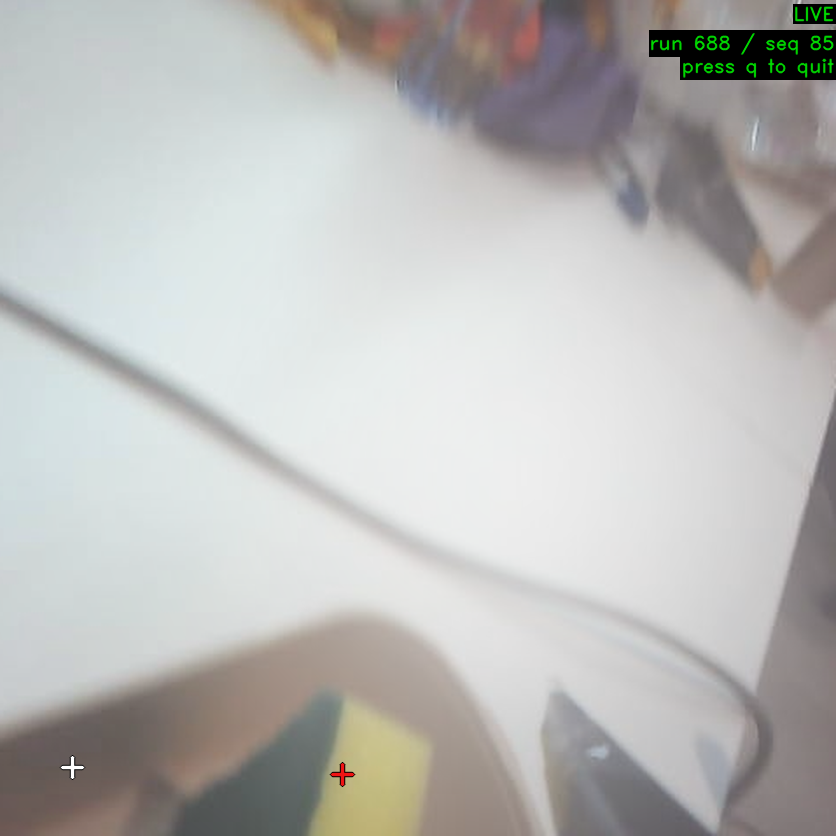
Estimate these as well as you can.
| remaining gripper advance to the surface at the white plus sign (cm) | 8.2 |
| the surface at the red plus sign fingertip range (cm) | 9.0 |
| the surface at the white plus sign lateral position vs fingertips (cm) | left: 5.8 |
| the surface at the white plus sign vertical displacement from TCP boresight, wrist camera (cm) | down: 11.3 |
